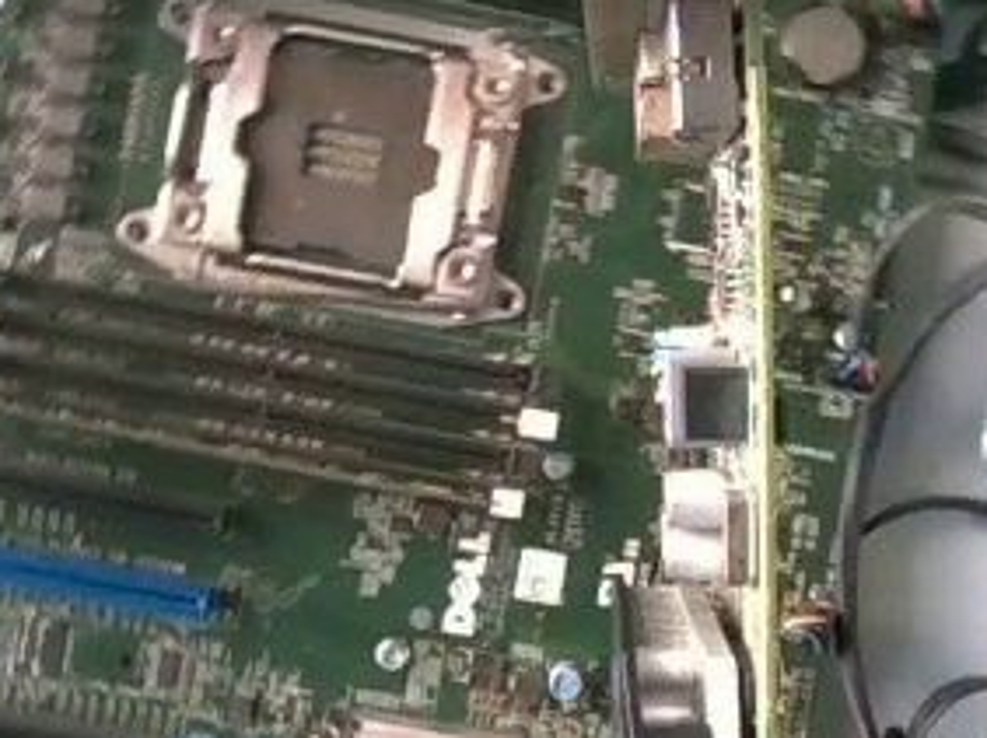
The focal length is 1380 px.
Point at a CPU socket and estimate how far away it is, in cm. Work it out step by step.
Location: (341, 138)
Opposite edges: (174, 125), (508, 189)
Size in pixels = sqrt((508 - 174)^2 + (189 - 125)^2) = 340 px
Real size ≈ 8.4 cm
Distance from the camera = focal length * real size / size in pixels = 1380 * 8.4 / 340 = 34.1 cm
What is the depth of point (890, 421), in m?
0.357
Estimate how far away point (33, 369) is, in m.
0.340
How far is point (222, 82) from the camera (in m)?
0.343
